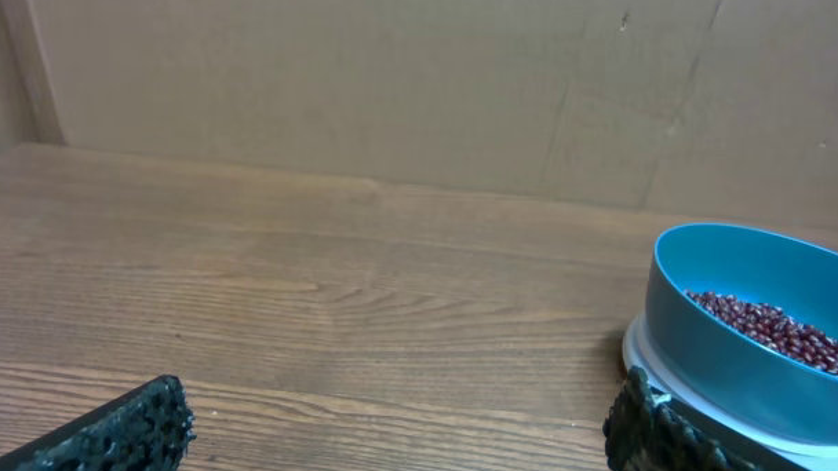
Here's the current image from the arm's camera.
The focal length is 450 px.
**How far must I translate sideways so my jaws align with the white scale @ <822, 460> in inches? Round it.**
right 9 inches

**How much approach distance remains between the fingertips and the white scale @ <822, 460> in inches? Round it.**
4 inches

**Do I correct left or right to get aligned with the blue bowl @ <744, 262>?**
right

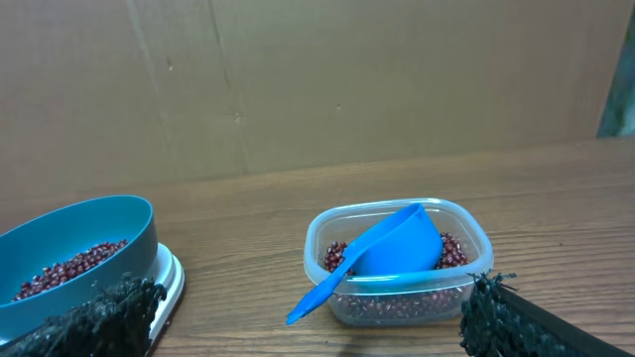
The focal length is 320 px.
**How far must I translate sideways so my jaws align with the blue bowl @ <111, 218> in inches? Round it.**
left 10 inches

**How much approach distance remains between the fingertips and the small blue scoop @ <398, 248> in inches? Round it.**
5 inches

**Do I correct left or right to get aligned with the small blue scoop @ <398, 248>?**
right

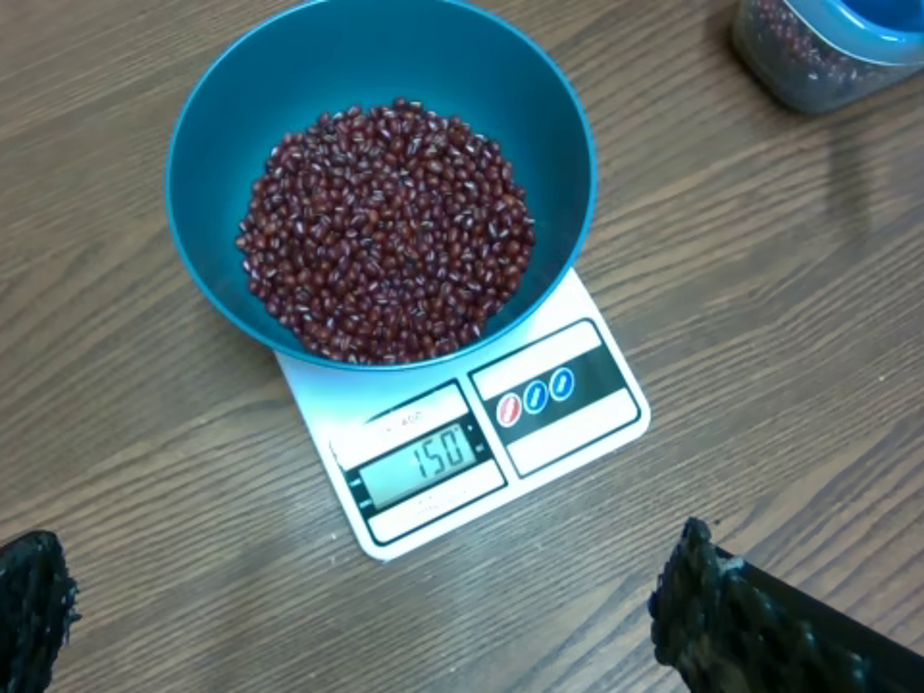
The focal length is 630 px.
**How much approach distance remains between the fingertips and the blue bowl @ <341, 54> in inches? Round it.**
10 inches

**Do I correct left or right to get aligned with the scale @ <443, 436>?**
right

